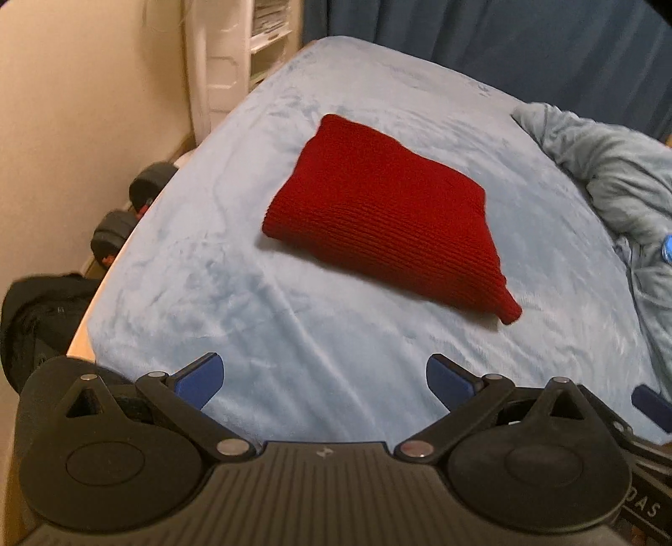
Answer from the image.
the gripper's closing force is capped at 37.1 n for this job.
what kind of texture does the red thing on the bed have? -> it has a ribbed, knitted texture.
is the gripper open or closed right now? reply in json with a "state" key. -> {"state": "open"}
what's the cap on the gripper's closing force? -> the closing force is capped at 37.1 n.
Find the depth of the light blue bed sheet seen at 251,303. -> 29.0 centimeters.
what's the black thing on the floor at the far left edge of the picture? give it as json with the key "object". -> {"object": "black bag"}
